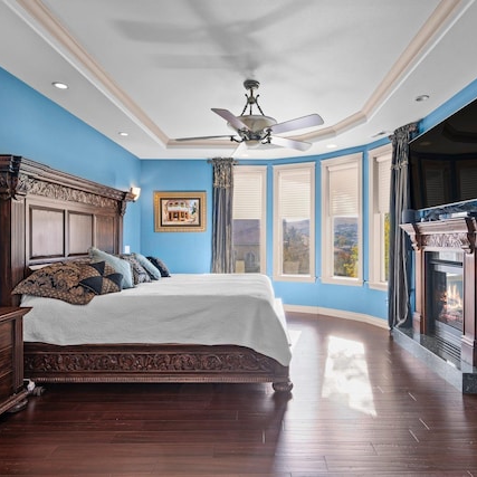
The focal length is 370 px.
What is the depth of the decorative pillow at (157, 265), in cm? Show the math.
Opposite edges: (151, 256), (168, 277)
Physical span: about 35.8 cm
Span in pixels = sqrt((168 - 151)^2 + (277 - 256)^2) = 27 px
Distance = focal length * physical span / span in pixels = 370 * 35.8 / 27 = 490.6 cm
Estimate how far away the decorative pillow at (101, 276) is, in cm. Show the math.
Opposite edges: (80, 280), (121, 280)
Physical span: about 37.0 cm
Span in pixels = 121 - 80 = 41 px
Distance = focal length * physical span / span in pixels = 370 * 37.0 / 41 = 333.9 cm
